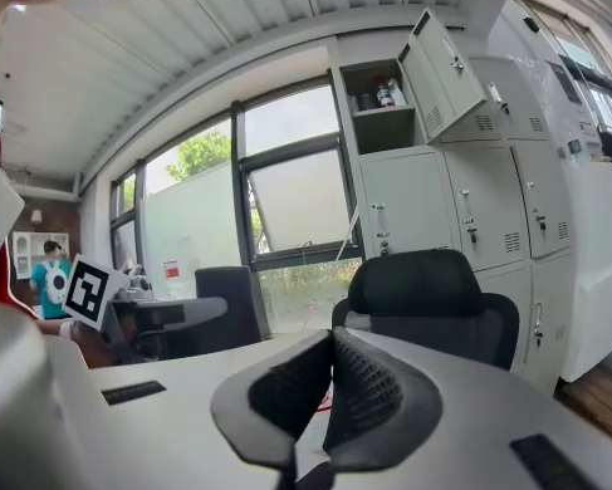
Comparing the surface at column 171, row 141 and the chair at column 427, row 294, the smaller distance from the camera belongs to the chair at column 427, row 294.
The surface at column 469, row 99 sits twelve inches from the camera.
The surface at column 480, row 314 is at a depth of fourteen inches.
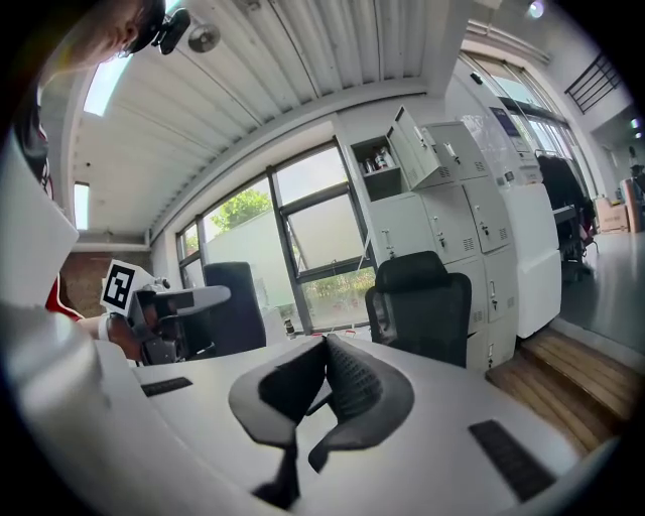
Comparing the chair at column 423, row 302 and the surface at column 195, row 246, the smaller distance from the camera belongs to the chair at column 423, row 302.
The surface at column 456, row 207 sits twenty-seven inches from the camera.
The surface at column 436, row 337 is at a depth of twenty-two inches.
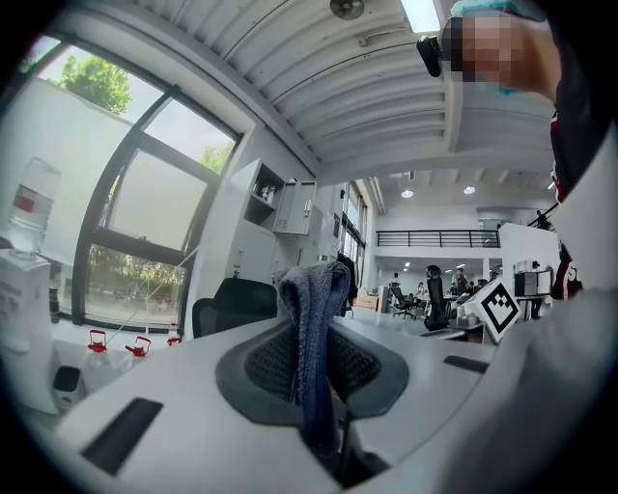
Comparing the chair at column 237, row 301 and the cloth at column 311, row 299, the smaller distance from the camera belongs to the cloth.
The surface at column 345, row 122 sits fifty-seven inches from the camera.
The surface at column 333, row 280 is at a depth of four inches.
